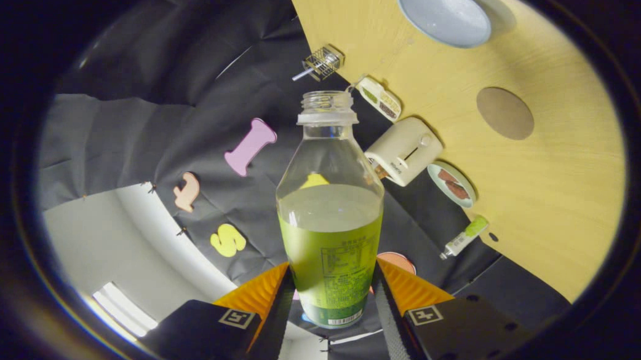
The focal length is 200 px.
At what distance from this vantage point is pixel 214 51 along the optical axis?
0.65m

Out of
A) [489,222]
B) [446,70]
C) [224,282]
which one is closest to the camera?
[446,70]

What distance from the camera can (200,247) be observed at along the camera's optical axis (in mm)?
1043

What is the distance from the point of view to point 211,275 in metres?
1.13

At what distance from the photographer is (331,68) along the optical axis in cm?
56.0

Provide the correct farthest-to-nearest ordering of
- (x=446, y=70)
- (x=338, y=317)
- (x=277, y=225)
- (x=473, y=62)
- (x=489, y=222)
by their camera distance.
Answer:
(x=277, y=225)
(x=489, y=222)
(x=446, y=70)
(x=473, y=62)
(x=338, y=317)

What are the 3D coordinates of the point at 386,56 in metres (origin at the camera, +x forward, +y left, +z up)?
(0.375, -0.154, 0.350)

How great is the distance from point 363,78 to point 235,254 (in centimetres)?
116.7

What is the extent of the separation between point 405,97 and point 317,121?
533 mm

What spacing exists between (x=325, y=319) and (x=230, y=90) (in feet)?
3.39

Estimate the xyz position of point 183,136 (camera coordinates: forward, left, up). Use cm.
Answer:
(88.6, 77.3, 27.9)

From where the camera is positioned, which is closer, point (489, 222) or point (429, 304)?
point (429, 304)

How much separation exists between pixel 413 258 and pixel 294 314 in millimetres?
881

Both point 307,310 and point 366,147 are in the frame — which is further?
point 366,147

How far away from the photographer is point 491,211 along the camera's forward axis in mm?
508

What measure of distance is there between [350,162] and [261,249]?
102.0 centimetres

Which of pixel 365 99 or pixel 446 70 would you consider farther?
pixel 365 99

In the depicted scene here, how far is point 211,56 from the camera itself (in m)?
0.66

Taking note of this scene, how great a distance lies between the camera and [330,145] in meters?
0.10

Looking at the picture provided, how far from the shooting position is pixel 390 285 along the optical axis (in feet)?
0.31

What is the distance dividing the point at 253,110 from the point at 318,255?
0.89 meters

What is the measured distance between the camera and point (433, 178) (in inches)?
27.80

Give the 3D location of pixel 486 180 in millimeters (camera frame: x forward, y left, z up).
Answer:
(439, -499, -3)
